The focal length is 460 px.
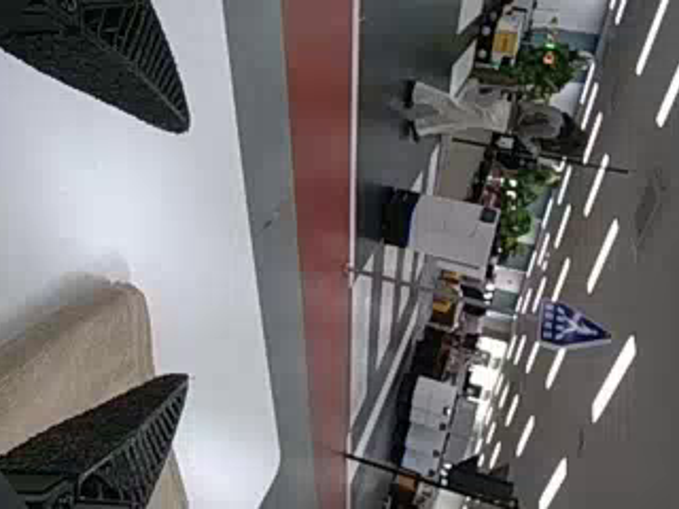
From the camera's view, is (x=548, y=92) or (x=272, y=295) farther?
(x=548, y=92)

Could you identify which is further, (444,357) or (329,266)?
(444,357)

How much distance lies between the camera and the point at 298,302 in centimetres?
312.1

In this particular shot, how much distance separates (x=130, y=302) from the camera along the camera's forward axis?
37.3 centimetres

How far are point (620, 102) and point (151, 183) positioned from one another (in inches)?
372.05

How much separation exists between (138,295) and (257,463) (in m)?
0.528

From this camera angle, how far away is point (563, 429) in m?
6.547

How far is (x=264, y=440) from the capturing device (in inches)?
31.32

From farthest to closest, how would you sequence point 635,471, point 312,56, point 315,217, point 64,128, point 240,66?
point 635,471 > point 315,217 > point 312,56 > point 240,66 > point 64,128

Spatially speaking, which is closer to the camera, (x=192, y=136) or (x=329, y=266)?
(x=192, y=136)

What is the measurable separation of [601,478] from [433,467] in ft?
16.280

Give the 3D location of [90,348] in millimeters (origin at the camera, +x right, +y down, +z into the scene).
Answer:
(-182, 69, 350)

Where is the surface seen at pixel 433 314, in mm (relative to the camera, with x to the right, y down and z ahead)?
(1962, 1250, 9404)

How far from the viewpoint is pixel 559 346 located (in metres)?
3.010

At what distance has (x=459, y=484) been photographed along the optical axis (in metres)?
4.764

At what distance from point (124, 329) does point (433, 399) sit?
28.916ft

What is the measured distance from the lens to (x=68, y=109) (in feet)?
1.080

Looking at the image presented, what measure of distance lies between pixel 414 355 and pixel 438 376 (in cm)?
63.7

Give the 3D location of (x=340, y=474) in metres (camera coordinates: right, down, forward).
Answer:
(0.020, 2.659, 5.565)

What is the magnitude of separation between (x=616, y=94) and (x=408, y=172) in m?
5.830

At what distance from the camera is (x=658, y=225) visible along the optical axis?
4.670 metres

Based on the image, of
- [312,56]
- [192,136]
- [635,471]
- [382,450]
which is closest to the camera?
[192,136]

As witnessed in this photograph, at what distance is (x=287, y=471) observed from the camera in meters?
3.811
